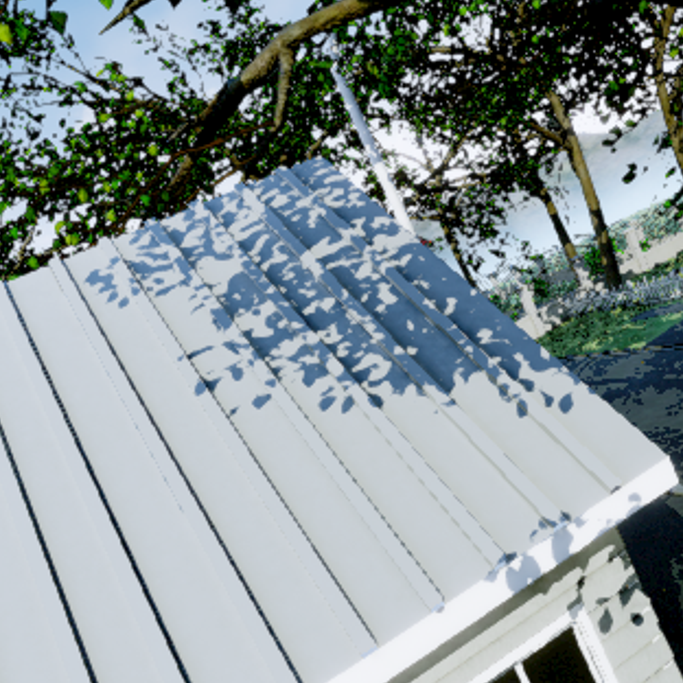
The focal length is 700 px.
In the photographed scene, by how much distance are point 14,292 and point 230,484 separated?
3.16m

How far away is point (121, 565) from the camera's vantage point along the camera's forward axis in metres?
4.40

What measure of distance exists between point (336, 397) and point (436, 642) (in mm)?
1978

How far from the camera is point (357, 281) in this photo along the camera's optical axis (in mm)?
6155

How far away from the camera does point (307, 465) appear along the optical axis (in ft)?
15.8

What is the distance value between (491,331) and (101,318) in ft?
10.8

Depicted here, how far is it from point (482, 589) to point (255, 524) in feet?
5.03

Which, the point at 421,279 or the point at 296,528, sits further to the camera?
the point at 421,279

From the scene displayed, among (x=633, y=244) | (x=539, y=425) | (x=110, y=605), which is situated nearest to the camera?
(x=110, y=605)

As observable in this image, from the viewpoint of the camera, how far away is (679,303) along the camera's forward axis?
24753mm

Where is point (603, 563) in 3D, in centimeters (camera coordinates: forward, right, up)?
(479, 191, -161)

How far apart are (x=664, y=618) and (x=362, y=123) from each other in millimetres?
9534

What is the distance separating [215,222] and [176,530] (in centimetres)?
333

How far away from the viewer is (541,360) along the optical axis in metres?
5.22

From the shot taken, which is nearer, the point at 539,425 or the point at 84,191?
the point at 539,425

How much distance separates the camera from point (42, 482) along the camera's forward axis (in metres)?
5.04

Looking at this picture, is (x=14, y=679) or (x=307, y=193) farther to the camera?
(x=307, y=193)

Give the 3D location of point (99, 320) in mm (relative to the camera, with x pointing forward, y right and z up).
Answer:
(6222, -2025, 142)

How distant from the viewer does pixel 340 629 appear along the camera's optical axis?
3.93 metres

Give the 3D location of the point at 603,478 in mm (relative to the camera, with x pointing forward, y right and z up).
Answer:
(4349, 1705, -890)

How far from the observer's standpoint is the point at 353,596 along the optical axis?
4.07 meters

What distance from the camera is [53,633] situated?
414cm

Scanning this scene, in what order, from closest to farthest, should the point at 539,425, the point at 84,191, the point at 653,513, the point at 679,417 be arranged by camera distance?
1. the point at 539,425
2. the point at 84,191
3. the point at 653,513
4. the point at 679,417
